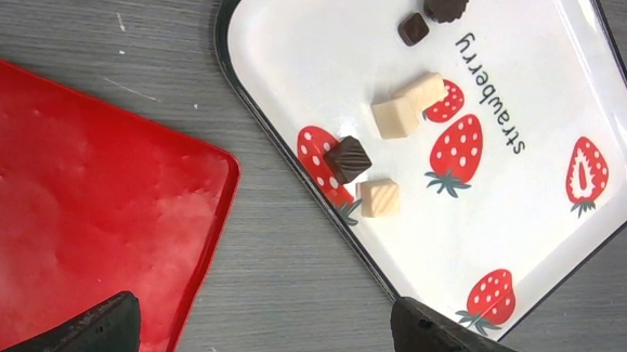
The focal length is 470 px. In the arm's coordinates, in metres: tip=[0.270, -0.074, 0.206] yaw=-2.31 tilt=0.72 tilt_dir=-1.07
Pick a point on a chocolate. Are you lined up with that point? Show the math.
Chocolate: at (347, 159)
Where the gripper would land, going straight down: (193, 219)
Error right in the image ≈ 0.108 m
Error up in the image ≈ 0.042 m
Image right, in the arm's axes = (cos(yaw), sin(yaw)) = (cos(-2.31), sin(-2.31)) = (-0.674, -0.739)
Image up, in the arm's axes = (-sin(yaw), cos(yaw)) = (0.739, -0.674)
Move = error right * image right + error up * image up = 0.108 * (-0.674, -0.739) + 0.042 * (0.739, -0.674) = (-0.042, -0.108) m
Goal = tip + move = (0.270, -0.074) + (-0.042, -0.108) = (0.228, -0.182) m
Length of the move = sqrt((-0.042)^2 + (-0.108)^2) = 0.116 m
Lined up (within 0.02 m)? 0.116 >= 0.02, so no
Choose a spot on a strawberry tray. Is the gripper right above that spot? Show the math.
Strawberry tray: at (516, 206)
Where the gripper would land, going straight down: (193, 219)
Error right in the image ≈ 0.273 m
Error up in the image ≈ 0.002 m
Image right, in the arm's axes = (cos(yaw), sin(yaw)) = (cos(-2.31), sin(-2.31)) = (-0.674, -0.739)
Image up, in the arm's axes = (-sin(yaw), cos(yaw)) = (0.739, -0.674)
Move = error right * image right + error up * image up = 0.273 * (-0.674, -0.739) + 0.002 * (0.739, -0.674) = (-0.183, -0.203) m
Goal = tip + move = (0.270, -0.074) + (-0.183, -0.203) = (0.087, -0.277) m
Length of the move = sqrt((-0.183)^2 + (-0.203)^2) = 0.273 m
Lined up (within 0.02 m)? 0.273 >= 0.02, so no
